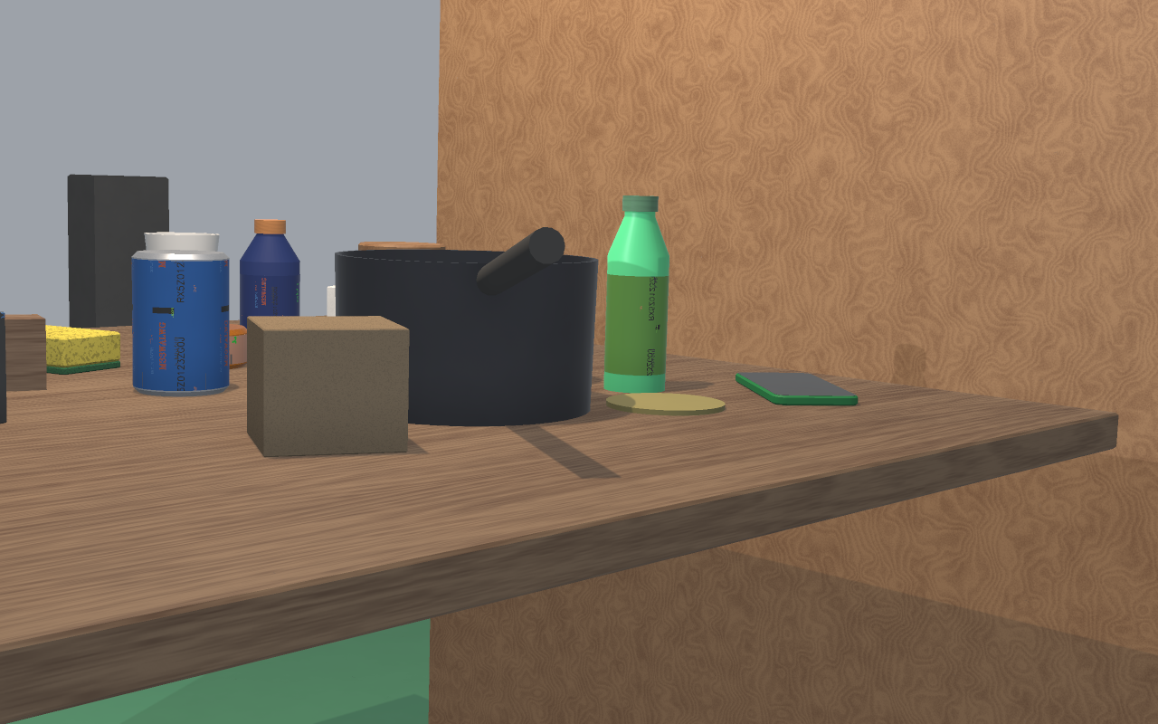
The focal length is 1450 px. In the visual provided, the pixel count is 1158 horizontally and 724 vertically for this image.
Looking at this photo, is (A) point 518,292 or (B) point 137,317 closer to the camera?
(A) point 518,292

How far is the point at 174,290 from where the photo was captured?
3.643 ft

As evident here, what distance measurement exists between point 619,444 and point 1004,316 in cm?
57.7

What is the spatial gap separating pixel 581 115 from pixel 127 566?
1210mm

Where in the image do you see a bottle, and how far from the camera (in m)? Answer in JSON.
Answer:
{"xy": [637, 301], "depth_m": 1.206}

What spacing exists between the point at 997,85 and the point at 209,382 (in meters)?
0.780

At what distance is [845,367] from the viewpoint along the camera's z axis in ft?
4.990

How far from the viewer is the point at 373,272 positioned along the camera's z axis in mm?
1029

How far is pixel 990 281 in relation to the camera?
1399 millimetres

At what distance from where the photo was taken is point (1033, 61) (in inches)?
53.29

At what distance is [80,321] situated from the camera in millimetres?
2668

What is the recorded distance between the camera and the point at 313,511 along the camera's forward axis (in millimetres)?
748

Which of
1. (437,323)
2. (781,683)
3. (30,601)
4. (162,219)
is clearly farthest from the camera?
(162,219)

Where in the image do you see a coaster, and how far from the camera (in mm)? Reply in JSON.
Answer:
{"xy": [665, 404], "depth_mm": 1131}

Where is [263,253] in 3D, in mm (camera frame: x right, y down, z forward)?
(-301, -103, 1390)

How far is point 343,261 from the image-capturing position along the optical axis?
1057mm

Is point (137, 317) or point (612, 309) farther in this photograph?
point (612, 309)

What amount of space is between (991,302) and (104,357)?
2.697 feet

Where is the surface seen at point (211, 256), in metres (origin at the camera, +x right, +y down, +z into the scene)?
(-0.284, -0.081, 1.124)
